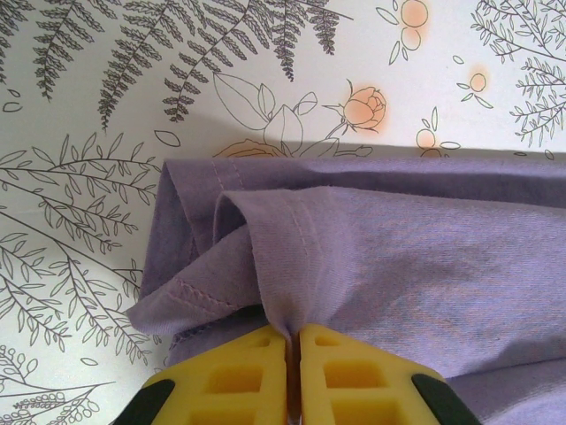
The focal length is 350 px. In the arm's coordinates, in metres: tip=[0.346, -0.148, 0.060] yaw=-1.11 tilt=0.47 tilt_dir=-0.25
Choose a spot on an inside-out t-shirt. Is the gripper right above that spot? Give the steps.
Inside-out t-shirt: at (397, 256)
Spot straight below the gripper: (256, 289)
Offset right in the picture ≈ 0.046 m
Offset up in the picture ≈ 0.015 m
Picture right, in the arm's axes = (cos(yaw), sin(yaw)) = (cos(-1.11), sin(-1.11)) = (0.445, -0.896)
Picture up, in the arm's axes = (-sin(yaw), cos(yaw)) = (0.896, 0.445)
Move = offset right * picture right + offset up * picture up = 0.046 * (0.445, -0.896) + 0.015 * (0.896, 0.445) = (0.034, -0.035) m
New position = tip + move = (0.346, -0.148) + (0.034, -0.035) = (0.380, -0.183) m
Distance to move = sqrt(0.034^2 + (-0.035)^2) = 0.049 m
Lined up (within 0.02 m)? 0.049 >= 0.02, so no
